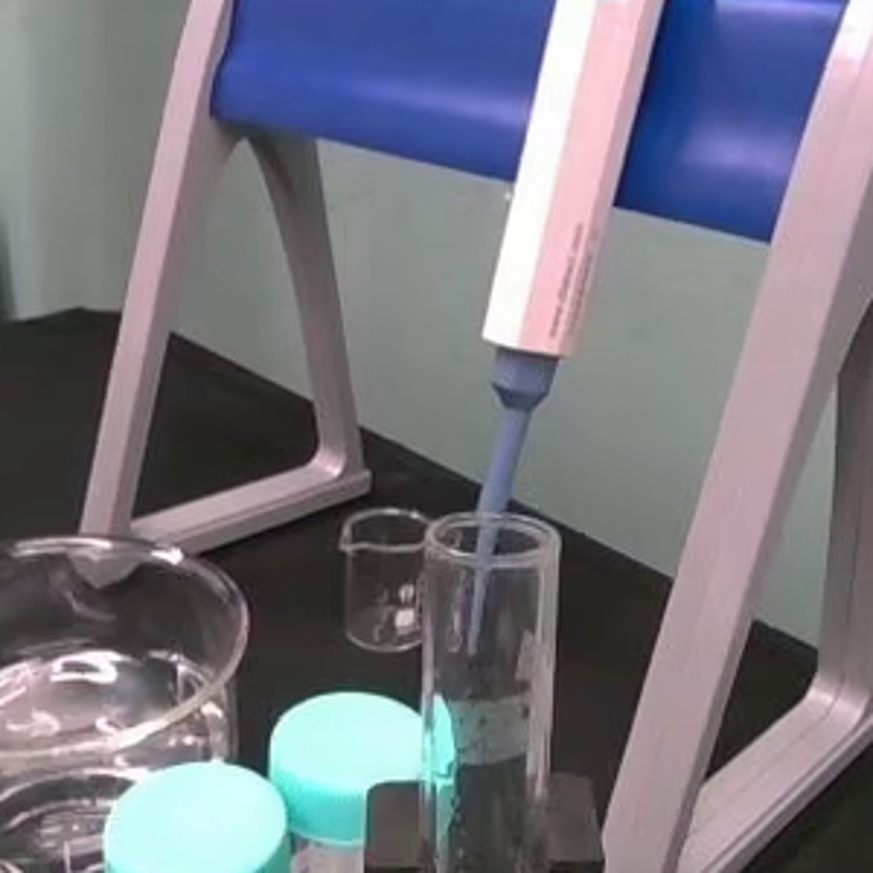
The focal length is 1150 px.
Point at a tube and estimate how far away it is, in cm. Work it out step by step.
Location: (493, 836)
Opposite edges: (426, 781), (545, 781)
Span in the image = 545 - 426 = 119 px
Actual span ≈ 1.6 cm
Depth = focal length · actual span / span in the image = 1150 · 1.6 / 119 = 15.5 cm
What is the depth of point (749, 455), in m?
0.31
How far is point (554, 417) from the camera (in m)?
0.95
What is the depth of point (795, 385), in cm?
29.7
